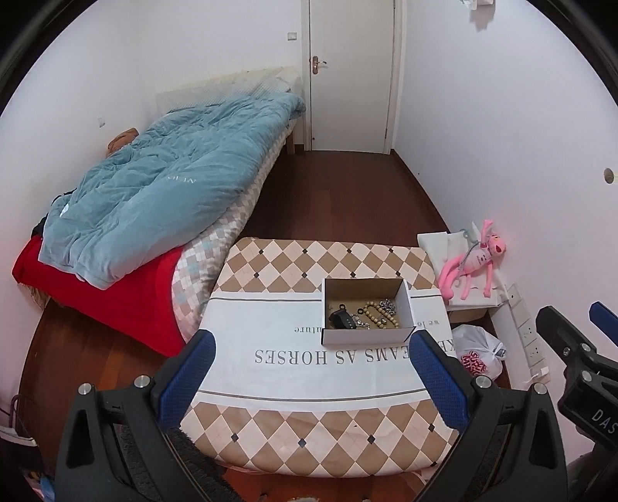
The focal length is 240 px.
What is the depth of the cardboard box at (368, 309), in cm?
50.1
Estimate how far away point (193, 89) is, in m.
1.69
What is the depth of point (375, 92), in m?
1.83
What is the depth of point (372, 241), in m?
1.35
